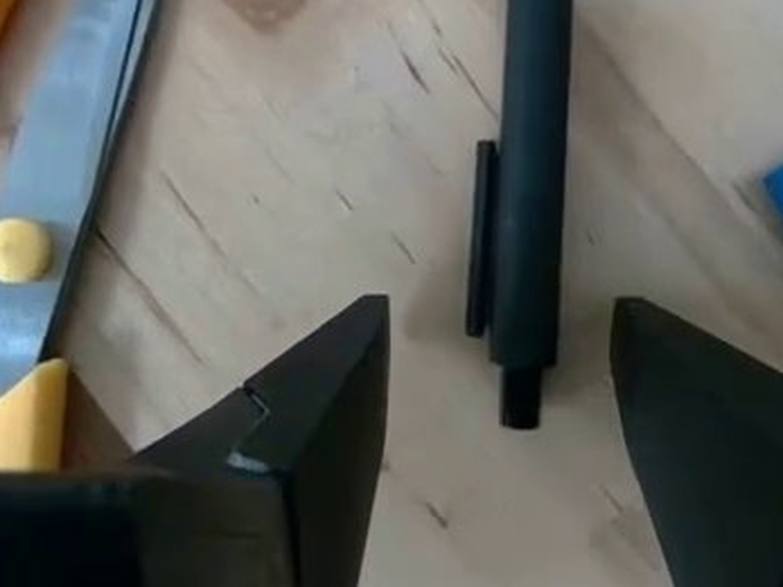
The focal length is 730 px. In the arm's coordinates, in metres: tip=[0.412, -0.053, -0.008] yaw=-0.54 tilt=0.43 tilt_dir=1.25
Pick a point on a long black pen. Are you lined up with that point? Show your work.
Long black pen: at (513, 312)
Going straight down, the gripper lands at: (517, 335)
Offset right in the picture: about -0.001 m
Offset up in the picture: about 0.003 m
Picture right, in the arm's axes = (cos(yaw), sin(yaw)) = (cos(-0.54), sin(-0.54)) = (0.858, -0.514)
Picture up, in the arm's axes = (-sin(yaw), cos(yaw)) = (0.514, 0.858)
Move = offset right * picture right + offset up * picture up = -0.001 * (0.858, -0.514) + 0.003 * (0.514, 0.858) = (0.001, 0.003) m
Target = tip + move = (0.412, -0.053) + (0.001, 0.003) = (0.413, -0.050) m
Length of the move = sqrt(0.001^2 + 0.003^2) = 0.003 m
Lined up (within 0.02 m)? 0.003 < 0.02, so yes
